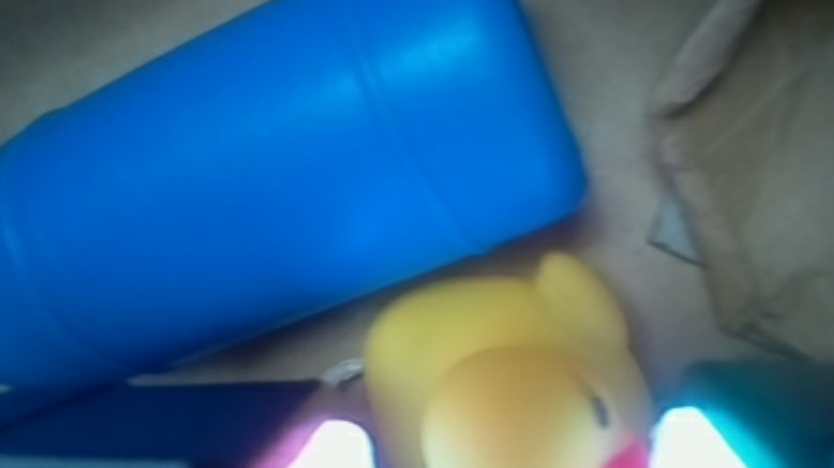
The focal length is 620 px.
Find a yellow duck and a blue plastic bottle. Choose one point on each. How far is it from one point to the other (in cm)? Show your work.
Yellow duck: pixel (510, 412), depth: about 5.8 cm
Blue plastic bottle: pixel (249, 198), depth: about 5.8 cm
Offset in the image plane: about 3.2 cm
Depth offset = 5.8 - 5.8 = 0.0 cm
Distance = sqrt(offset in the image plane^2 + depth offset^2) = sqrt(3.2^2 + 0.0^2) = 3.2 cm
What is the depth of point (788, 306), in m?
0.07
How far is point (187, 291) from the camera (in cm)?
6.1
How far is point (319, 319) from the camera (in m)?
0.08
